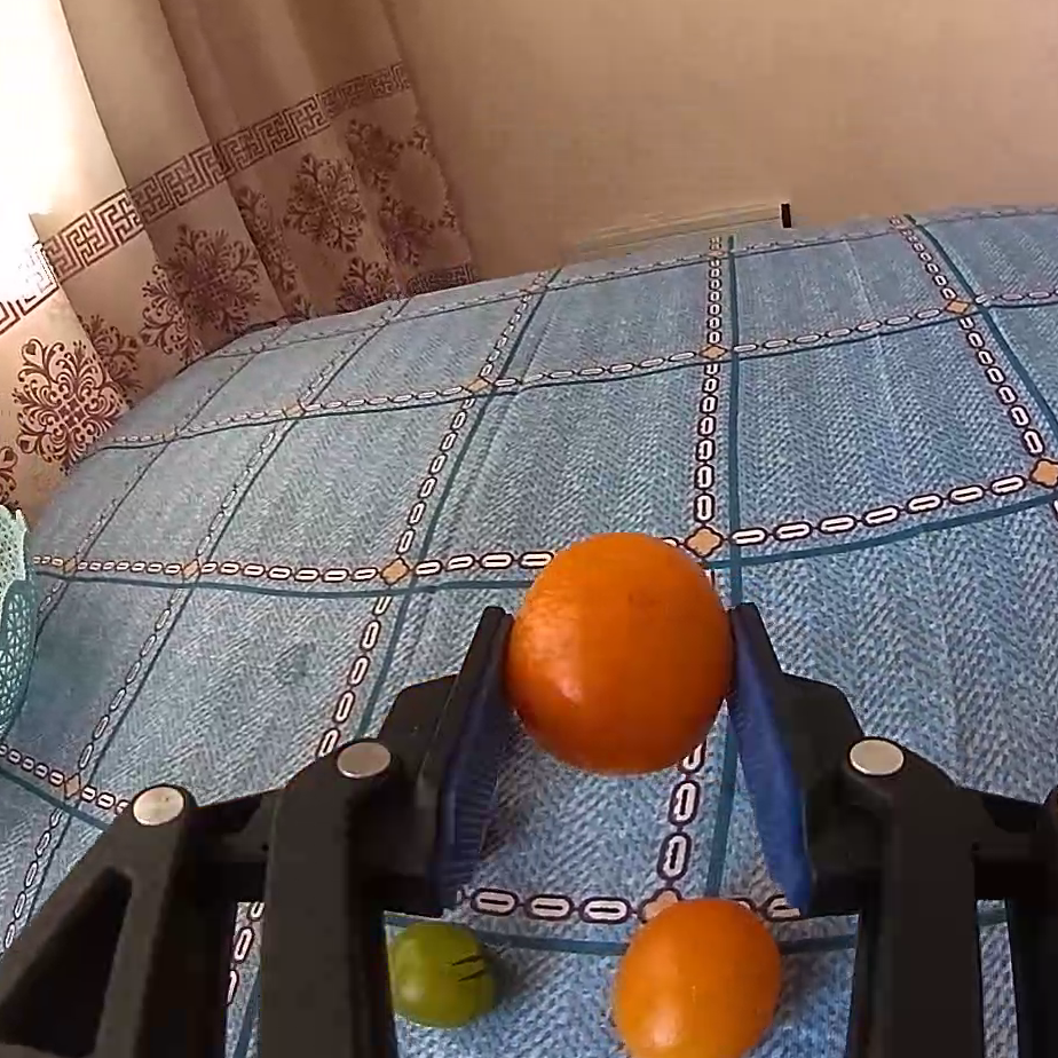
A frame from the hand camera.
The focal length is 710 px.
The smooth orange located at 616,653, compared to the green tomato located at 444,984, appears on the right side in the image.
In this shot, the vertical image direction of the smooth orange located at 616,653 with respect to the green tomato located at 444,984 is up.
